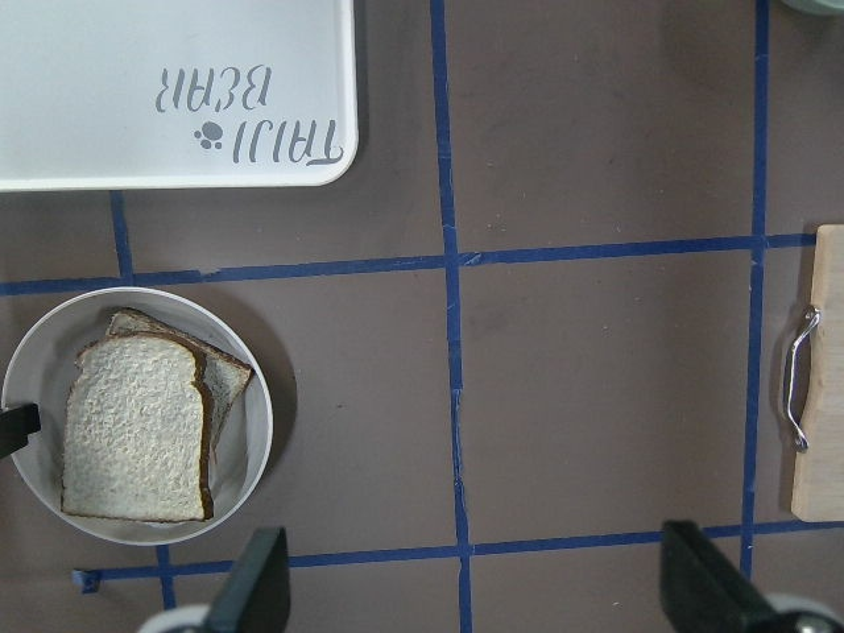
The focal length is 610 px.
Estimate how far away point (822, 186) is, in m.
0.463
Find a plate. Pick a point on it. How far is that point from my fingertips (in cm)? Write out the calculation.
Where the fingertips would meet: pixel (469, 537), depth ≈ 16.0 cm
Plate: pixel (42, 372), depth ≈ 45.9 cm
Forward = object depth - fingertip depth = 45.9 - 16.0 = 29.9 cm
Right of the fingertips ≈ -29.9 cm
Down from the fingertips ≈ -1.6 cm
Total distance = sqrt(forward^2 + right^2 + down^2) = sqrt(29.9^2 + (-29.9)^2 + (-1.6)^2) = 42.3 cm
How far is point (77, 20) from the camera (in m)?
0.429
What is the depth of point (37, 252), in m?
0.456
